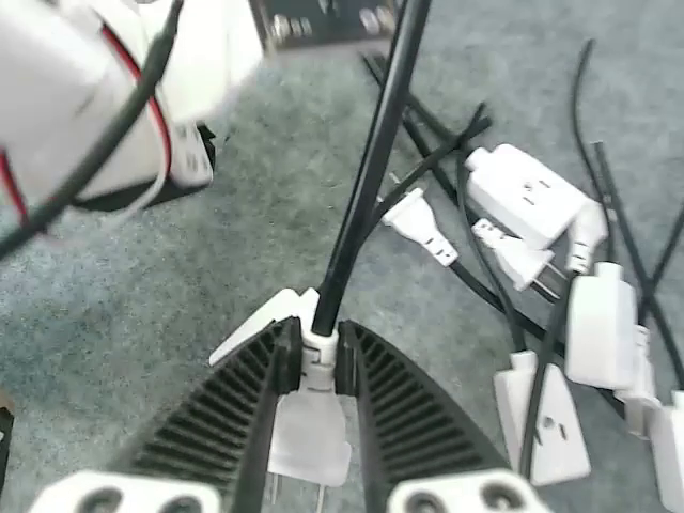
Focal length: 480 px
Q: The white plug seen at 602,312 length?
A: 0.058m
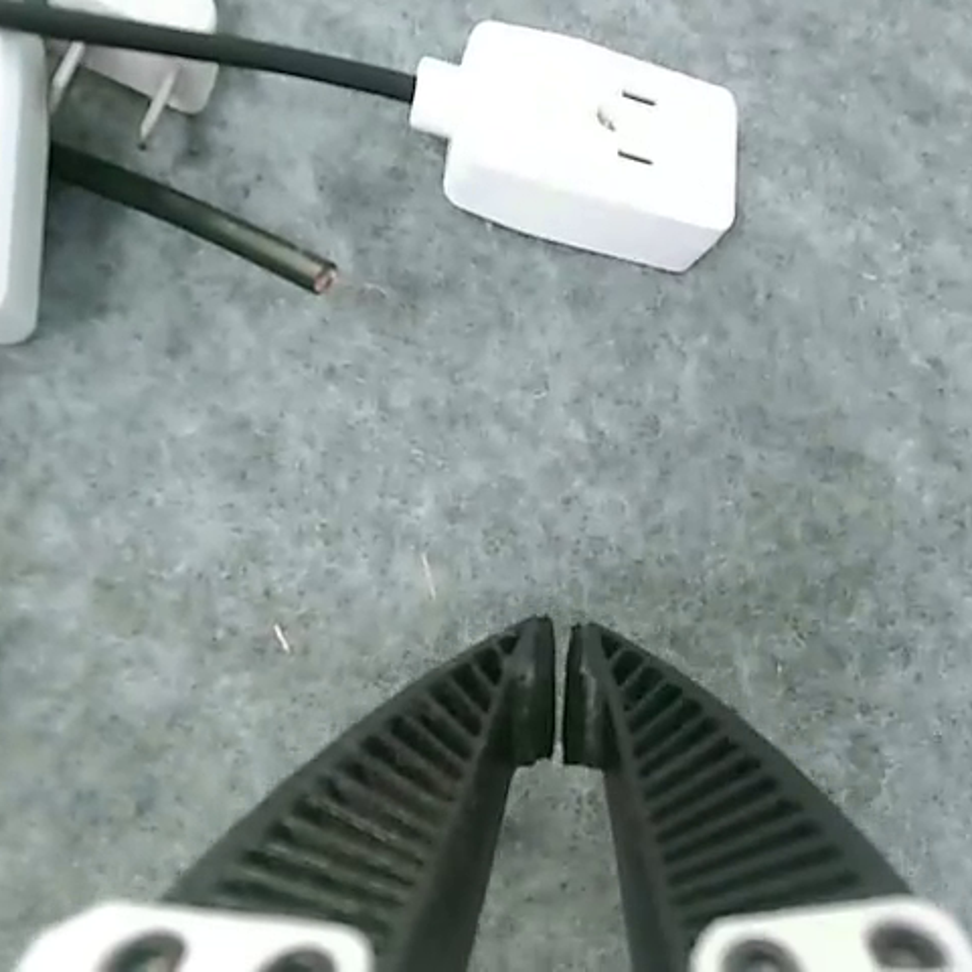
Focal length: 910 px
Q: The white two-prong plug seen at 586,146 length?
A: 0.057m
